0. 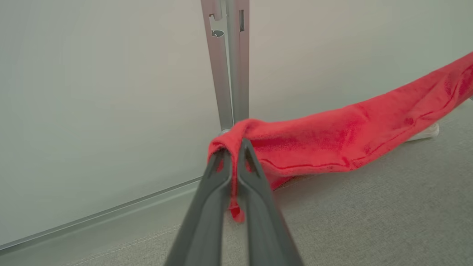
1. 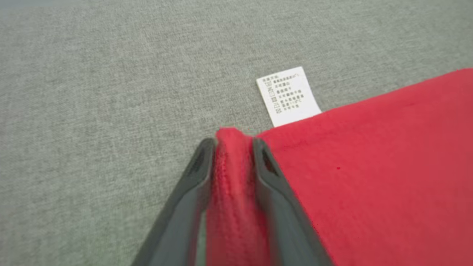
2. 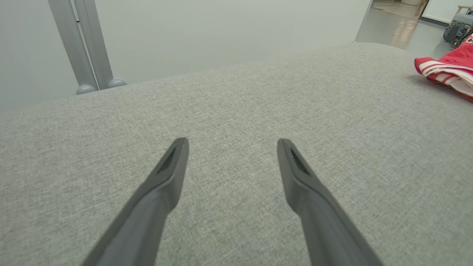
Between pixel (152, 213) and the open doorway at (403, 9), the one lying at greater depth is the open doorway at (403, 9).
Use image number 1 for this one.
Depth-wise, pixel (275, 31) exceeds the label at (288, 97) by 0.024 m.
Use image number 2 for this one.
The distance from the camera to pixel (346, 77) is 0.299 m.
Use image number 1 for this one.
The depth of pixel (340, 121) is 0.110 m.
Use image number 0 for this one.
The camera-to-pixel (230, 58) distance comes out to 0.399 m.
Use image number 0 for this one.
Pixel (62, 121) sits 0.373 m from the camera.
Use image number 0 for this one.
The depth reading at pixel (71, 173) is 0.457 m.
